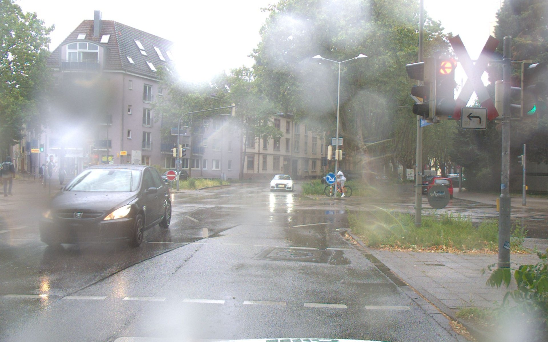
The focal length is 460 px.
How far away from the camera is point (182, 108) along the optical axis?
5194 cm

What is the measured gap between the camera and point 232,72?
215ft

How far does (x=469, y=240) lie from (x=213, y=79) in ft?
157

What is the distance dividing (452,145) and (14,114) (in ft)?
113

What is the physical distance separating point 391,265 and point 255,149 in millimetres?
68976

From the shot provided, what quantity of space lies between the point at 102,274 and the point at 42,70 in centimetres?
3376

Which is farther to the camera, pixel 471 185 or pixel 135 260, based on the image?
pixel 471 185

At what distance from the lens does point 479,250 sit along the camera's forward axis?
29.7 feet

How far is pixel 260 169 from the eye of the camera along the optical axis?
77961 mm

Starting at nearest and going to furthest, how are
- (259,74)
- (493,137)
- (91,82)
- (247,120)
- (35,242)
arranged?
(35,242) < (259,74) < (493,137) < (91,82) < (247,120)

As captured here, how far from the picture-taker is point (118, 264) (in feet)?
27.4

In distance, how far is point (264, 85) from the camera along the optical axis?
35.0m

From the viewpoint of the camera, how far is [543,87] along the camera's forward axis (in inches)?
269

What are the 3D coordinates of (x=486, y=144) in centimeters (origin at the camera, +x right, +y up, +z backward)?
(1891, 209, -4191)

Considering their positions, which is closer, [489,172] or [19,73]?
[19,73]

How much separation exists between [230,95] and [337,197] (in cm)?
4041

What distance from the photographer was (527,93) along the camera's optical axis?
6.94 m

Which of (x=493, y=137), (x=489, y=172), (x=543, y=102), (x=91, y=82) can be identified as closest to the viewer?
(x=543, y=102)

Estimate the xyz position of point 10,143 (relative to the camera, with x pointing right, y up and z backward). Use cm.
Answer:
(-3357, 299, -5775)

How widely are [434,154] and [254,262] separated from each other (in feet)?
10.9

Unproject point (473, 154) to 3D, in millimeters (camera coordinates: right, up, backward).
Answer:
(17357, 1216, -41040)

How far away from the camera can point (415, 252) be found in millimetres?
8748

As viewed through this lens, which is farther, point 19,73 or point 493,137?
point 493,137
